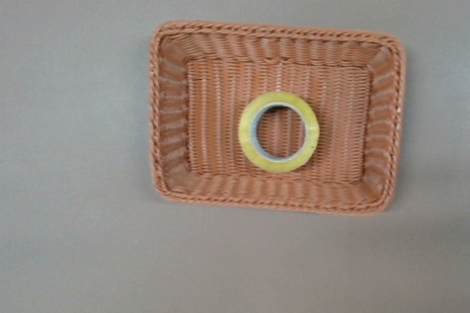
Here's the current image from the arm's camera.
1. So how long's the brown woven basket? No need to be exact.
35 cm or so.
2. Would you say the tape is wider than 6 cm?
yes
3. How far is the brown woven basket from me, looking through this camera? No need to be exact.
Maybe 59 cm.
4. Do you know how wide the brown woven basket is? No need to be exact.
Something like 25 cm.
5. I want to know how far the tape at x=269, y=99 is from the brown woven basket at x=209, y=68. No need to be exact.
Best guess: 11 cm.
